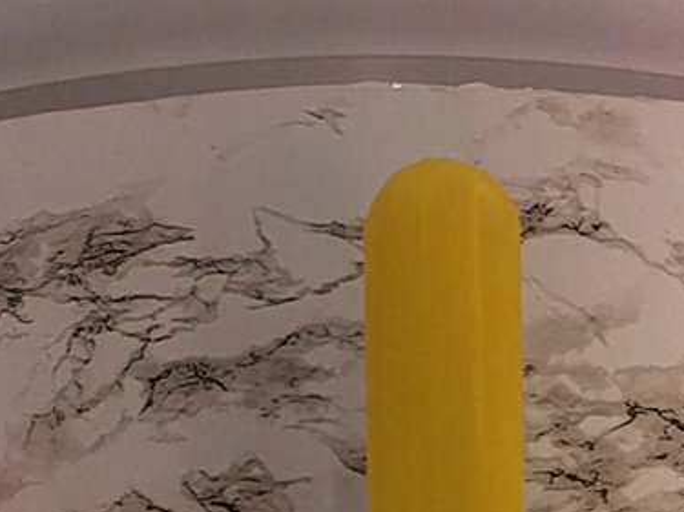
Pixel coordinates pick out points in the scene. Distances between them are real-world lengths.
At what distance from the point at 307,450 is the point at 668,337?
0.121m

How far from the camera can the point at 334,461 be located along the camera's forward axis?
16.5 centimetres

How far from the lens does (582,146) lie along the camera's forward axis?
221 millimetres

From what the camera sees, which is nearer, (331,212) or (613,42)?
(331,212)

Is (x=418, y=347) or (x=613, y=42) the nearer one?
(x=418, y=347)

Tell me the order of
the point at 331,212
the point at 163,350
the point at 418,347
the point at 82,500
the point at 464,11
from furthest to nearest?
the point at 464,11 > the point at 331,212 > the point at 163,350 > the point at 82,500 > the point at 418,347

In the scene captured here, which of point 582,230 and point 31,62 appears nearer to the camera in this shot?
point 582,230

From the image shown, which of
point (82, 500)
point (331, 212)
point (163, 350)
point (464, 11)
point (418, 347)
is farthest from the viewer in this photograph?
point (464, 11)

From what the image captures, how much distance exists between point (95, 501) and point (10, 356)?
58 millimetres

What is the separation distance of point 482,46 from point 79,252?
0.581ft

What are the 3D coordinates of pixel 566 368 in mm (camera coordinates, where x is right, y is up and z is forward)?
(68, -34, 176)

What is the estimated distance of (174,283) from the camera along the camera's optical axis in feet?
0.636

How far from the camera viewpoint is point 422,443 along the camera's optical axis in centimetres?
6.2

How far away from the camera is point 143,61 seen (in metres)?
0.247

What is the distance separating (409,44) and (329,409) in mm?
154

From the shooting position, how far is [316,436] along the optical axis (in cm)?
16.8

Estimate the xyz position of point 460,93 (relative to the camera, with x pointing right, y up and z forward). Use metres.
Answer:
(0.045, 0.064, 0.234)

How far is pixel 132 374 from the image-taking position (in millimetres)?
179

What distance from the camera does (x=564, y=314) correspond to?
185 millimetres

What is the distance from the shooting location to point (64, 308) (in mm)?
191

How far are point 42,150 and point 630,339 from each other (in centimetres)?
22.7

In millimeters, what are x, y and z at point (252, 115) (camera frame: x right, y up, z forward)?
(-34, 53, 229)

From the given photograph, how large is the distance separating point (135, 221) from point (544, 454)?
153mm
